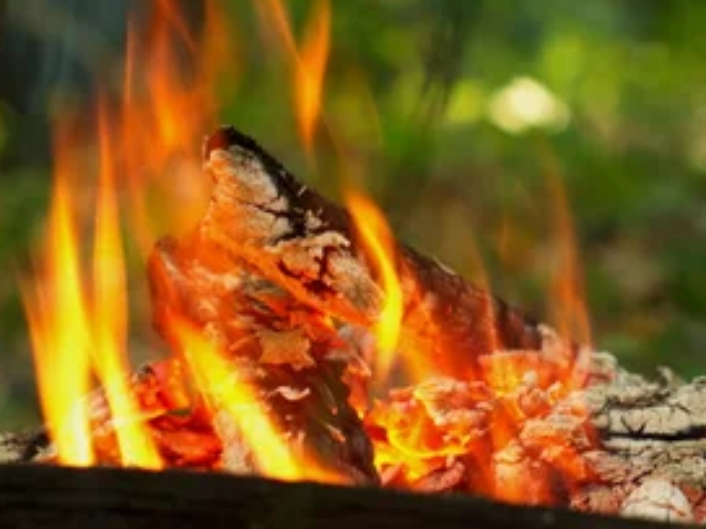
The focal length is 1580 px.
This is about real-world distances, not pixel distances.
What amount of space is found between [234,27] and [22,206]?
232cm

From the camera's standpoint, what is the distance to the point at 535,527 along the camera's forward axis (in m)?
2.22

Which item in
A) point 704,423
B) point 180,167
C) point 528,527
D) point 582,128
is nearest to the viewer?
point 528,527

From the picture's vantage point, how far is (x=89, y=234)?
23.0ft

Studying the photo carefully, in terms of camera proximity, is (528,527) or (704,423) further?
(704,423)

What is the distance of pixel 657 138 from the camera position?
8.16 metres

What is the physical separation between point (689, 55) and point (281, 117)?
4.50 meters

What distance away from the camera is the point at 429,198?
24.0ft

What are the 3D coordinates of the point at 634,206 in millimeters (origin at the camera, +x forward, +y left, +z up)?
(6895, -1222, 254)

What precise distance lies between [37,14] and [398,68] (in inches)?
119

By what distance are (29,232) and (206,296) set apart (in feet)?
13.1

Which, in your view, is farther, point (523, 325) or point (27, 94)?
point (27, 94)

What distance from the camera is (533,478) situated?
9.55 feet

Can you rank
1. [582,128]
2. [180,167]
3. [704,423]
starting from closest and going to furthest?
[704,423] < [180,167] < [582,128]

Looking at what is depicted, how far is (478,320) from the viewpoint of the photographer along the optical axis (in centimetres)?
314

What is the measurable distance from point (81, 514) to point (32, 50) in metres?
5.49

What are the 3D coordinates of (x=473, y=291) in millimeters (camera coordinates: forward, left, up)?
(3137, -238, -54)

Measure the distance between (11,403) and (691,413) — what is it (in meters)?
3.24

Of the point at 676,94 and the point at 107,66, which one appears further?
the point at 676,94

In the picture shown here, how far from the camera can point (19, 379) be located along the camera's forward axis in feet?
19.2

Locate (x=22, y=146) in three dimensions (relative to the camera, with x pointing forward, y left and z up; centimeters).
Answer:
(763, 161, 57)

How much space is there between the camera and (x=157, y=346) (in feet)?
19.2

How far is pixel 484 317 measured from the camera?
3.15 metres
